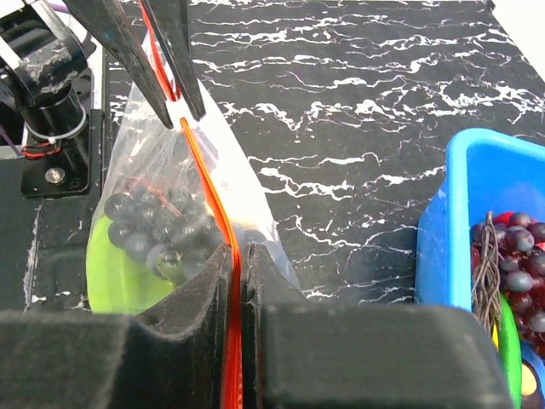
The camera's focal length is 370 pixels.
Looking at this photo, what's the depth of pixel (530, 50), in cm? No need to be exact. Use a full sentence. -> Relative to the camera, pixel (530, 50) sits at a depth of 67 cm.
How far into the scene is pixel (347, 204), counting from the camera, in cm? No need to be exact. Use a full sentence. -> Along the camera's viewing axis, pixel (347, 204) is 45 cm out.
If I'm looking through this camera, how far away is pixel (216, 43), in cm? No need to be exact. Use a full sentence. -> The estimated depth of pixel (216, 43) from the camera is 56 cm.
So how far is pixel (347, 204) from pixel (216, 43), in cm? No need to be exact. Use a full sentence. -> Pixel (216, 43) lies at a distance from pixel (347, 204) of about 32 cm.
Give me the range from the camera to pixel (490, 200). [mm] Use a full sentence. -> The range from the camera to pixel (490, 200) is 417 mm.
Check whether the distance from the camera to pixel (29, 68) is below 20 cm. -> Nope
